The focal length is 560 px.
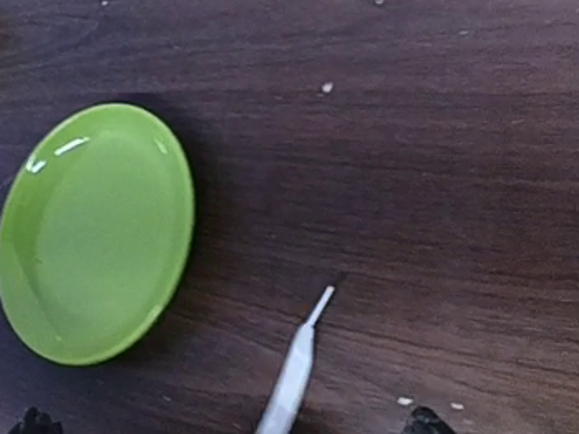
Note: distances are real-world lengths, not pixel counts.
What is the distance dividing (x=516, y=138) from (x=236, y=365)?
0.16 m

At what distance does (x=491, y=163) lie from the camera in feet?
0.75

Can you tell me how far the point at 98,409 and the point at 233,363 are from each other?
8.8cm

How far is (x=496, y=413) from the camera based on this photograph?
0.20 meters

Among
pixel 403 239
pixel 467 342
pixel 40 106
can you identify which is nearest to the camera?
pixel 467 342

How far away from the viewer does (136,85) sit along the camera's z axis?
1.084 ft

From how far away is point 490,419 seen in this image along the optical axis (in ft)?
0.67

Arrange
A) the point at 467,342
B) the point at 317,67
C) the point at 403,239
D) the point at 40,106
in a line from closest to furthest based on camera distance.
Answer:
the point at 467,342, the point at 403,239, the point at 317,67, the point at 40,106

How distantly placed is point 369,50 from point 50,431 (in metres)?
0.23

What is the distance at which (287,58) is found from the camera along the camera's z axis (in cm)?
28.7

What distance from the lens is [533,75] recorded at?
0.751ft

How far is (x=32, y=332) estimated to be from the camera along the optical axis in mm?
295

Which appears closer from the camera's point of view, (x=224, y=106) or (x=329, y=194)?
(x=329, y=194)

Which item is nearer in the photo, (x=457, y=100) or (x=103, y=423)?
(x=457, y=100)

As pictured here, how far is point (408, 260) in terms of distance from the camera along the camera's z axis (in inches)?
9.27

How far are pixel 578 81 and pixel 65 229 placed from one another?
284 millimetres

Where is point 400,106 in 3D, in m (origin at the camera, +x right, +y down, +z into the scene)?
(0.052, -0.050, 0.254)

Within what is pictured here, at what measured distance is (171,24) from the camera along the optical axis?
33.2cm

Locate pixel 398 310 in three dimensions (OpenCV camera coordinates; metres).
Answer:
(0.046, 0.039, 0.232)

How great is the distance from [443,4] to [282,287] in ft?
0.51

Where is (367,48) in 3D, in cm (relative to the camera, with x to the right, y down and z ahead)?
(4.0, -8.2, 26.8)

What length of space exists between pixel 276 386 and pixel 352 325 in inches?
1.74
